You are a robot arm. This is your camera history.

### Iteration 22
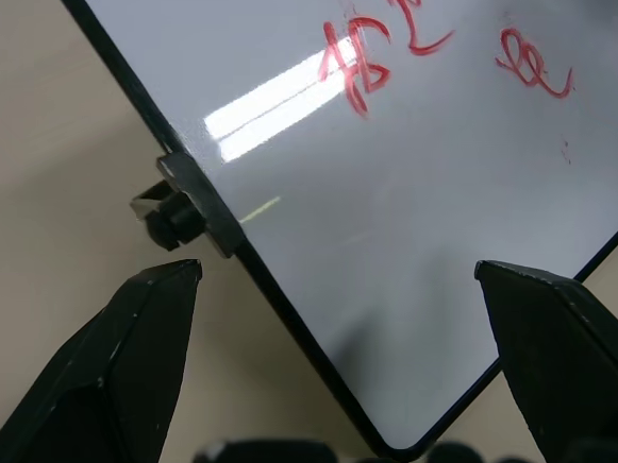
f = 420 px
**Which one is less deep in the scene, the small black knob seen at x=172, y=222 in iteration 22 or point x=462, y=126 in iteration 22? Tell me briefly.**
The small black knob seen at x=172, y=222 in iteration 22 is in front.

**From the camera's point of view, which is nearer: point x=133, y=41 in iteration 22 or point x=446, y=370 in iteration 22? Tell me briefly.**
The nearer one is point x=133, y=41 in iteration 22.


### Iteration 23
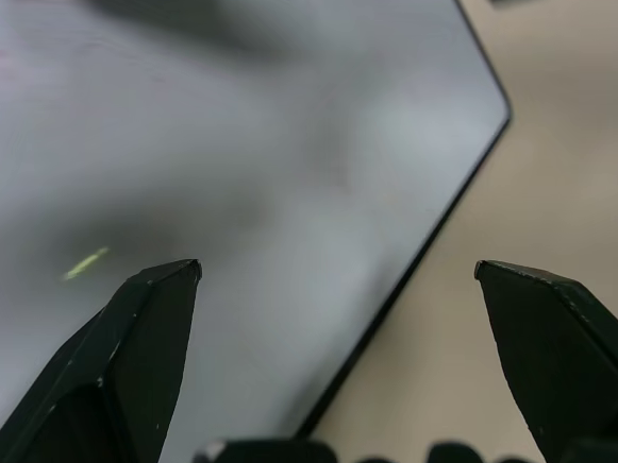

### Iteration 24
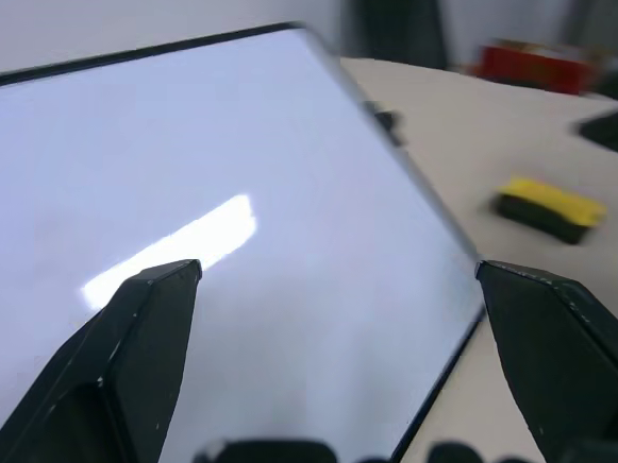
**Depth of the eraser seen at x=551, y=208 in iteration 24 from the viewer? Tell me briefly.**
32.5 centimetres, roughly.

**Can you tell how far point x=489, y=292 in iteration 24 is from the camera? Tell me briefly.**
It's about 10.0 centimetres away.

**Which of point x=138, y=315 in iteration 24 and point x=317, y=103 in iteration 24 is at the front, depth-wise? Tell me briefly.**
It looks like point x=138, y=315 in iteration 24 is nearer.

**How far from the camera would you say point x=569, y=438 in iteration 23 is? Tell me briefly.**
7.0 centimetres from the camera.

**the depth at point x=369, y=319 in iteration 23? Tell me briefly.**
The depth is 15.2 centimetres.

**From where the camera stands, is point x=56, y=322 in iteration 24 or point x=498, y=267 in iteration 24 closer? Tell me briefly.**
The nearer one is point x=498, y=267 in iteration 24.

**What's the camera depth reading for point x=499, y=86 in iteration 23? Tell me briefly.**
24.8 centimetres from the camera.

